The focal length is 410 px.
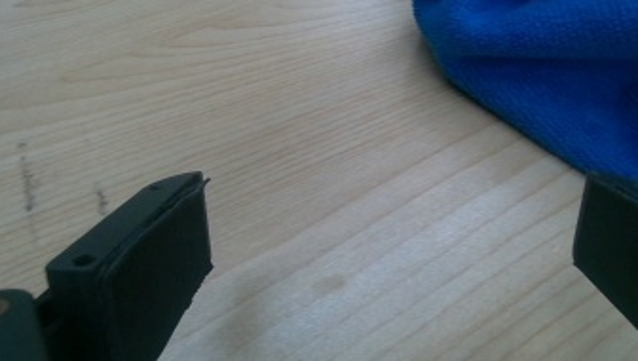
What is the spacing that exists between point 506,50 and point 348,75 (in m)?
0.061

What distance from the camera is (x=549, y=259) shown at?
5.01 inches

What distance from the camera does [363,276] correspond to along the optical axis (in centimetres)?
12.7

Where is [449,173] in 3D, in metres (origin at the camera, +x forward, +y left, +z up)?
(0.143, -0.046, 0.002)

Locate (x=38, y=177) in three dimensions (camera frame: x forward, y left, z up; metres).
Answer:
(0.146, 0.095, 0.001)

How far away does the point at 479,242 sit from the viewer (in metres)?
0.131

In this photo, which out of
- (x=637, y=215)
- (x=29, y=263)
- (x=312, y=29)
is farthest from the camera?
(x=312, y=29)

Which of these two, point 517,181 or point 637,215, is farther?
point 517,181

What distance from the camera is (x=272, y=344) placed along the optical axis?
0.118 m

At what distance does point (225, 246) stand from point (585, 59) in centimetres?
13.0

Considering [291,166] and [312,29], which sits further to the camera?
[312,29]

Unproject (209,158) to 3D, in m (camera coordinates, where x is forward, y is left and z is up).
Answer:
(0.148, 0.038, 0.008)

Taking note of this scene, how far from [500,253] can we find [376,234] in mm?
40

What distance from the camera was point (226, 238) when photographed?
134 millimetres

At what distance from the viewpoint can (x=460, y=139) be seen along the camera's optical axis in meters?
0.150

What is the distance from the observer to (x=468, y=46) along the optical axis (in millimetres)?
140

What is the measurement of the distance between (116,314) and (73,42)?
0.513 feet

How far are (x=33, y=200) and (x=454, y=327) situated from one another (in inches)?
5.52

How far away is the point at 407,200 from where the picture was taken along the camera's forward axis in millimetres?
139

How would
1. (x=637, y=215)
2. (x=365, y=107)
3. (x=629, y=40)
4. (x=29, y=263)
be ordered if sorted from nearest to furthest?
1. (x=637, y=215)
2. (x=629, y=40)
3. (x=29, y=263)
4. (x=365, y=107)

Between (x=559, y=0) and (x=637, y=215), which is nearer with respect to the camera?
(x=637, y=215)

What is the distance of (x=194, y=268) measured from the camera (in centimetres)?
8.7

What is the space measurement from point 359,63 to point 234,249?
91mm
